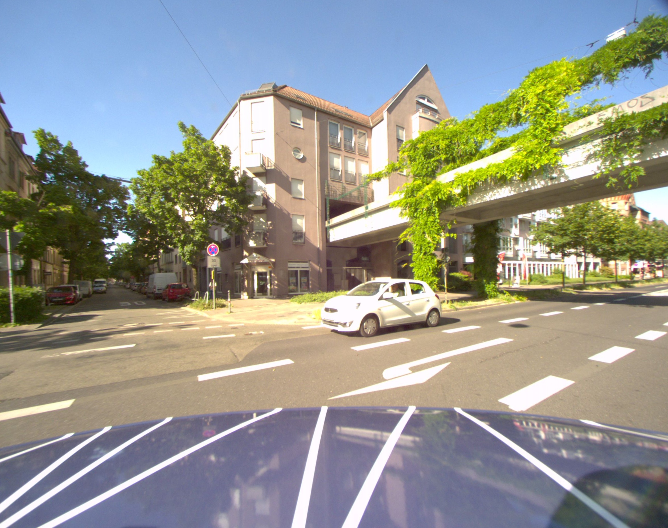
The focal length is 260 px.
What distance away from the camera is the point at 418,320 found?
7.29 m

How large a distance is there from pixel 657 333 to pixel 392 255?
15.8 meters

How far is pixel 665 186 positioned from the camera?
31.7ft

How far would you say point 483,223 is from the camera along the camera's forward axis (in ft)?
49.0

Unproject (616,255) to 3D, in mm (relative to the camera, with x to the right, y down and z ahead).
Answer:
(32868, -964, 31674)

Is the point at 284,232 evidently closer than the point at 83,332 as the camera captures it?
No

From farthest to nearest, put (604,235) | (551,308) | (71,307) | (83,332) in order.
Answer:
(604,235) → (71,307) → (551,308) → (83,332)

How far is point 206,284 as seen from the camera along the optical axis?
2850cm

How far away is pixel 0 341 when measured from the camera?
23.7 ft

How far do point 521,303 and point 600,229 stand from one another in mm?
10468

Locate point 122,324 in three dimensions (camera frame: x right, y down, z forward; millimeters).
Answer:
(-8384, 2372, 9798)

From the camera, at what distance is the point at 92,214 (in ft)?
76.7

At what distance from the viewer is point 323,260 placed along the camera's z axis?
2117 cm

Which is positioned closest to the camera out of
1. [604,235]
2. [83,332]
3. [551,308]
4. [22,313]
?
[83,332]

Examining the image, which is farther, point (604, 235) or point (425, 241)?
point (604, 235)

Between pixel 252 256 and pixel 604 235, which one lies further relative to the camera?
pixel 604 235

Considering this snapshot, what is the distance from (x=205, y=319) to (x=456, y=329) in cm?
1000

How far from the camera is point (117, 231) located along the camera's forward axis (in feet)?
98.9

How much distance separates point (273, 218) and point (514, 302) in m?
16.3

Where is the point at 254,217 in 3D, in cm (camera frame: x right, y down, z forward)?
(-607, -350, 1946)

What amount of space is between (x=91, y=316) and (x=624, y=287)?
4503 cm

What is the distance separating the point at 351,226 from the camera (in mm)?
18807

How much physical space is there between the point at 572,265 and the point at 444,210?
46207 mm
